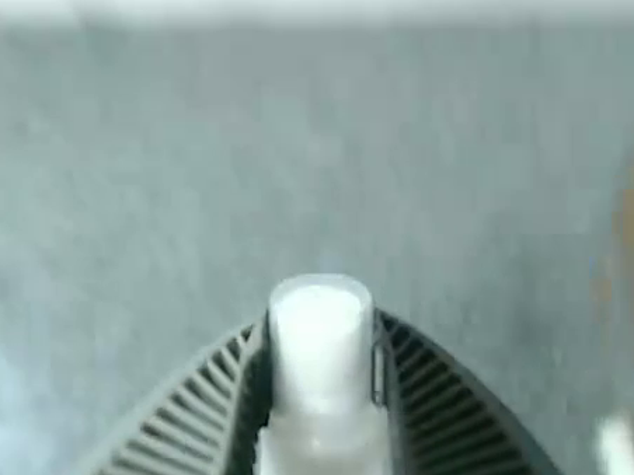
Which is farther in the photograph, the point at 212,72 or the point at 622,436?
the point at 212,72

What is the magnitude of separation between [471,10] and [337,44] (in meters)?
0.10

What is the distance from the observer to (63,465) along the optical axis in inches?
12.23

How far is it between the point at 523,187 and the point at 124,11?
29.8 centimetres

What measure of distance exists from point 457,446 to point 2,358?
0.32m

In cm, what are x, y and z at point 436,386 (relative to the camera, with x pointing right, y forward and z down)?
(2.0, 10.2, 2.4)

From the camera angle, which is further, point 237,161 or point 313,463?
point 237,161

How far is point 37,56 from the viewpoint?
46.0 centimetres

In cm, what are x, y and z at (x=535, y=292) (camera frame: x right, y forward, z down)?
(11.7, 33.2, 2.9)

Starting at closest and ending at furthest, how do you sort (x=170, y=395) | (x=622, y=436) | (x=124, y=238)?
(x=170, y=395)
(x=622, y=436)
(x=124, y=238)

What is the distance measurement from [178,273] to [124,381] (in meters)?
0.07

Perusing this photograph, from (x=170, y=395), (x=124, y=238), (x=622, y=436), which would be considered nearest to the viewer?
(x=170, y=395)

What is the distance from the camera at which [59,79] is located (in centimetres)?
44.7

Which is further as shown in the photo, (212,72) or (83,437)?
(212,72)

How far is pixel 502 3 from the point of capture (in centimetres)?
43.5

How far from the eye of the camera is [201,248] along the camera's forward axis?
0.37m

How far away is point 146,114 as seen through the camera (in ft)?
1.40

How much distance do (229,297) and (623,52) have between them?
0.30m

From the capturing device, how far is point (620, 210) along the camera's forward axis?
34.5 centimetres

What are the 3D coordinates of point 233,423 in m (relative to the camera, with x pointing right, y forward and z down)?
(-0.013, 0.096, 0.028)

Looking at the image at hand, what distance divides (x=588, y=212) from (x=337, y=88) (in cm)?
17.7

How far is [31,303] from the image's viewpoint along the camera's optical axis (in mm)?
362

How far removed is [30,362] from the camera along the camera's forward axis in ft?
1.12
